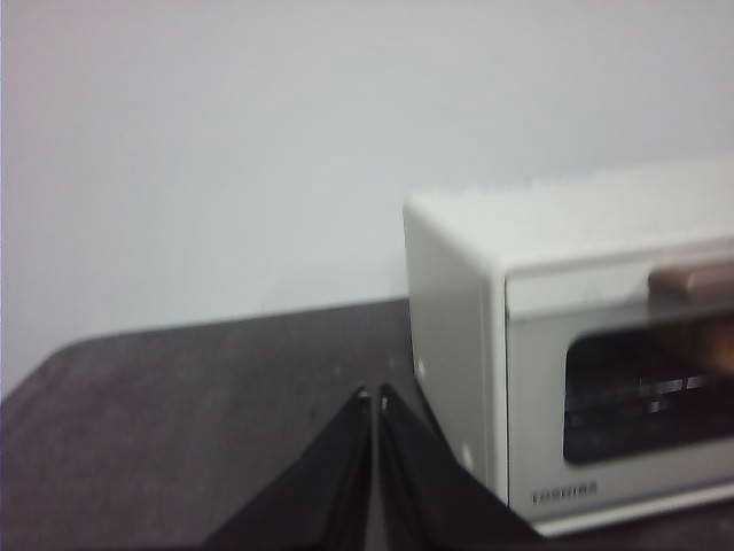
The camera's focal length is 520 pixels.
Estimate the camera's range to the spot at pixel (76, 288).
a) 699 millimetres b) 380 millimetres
a)
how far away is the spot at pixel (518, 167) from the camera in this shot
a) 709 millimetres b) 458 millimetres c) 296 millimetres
a)
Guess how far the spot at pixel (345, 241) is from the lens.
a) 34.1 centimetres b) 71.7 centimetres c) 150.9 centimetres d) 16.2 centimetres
b)
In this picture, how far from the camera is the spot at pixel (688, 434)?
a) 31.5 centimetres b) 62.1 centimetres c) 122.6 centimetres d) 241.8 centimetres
a)
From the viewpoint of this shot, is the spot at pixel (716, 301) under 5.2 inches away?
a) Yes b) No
b)
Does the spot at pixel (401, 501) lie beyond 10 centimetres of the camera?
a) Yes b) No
b)
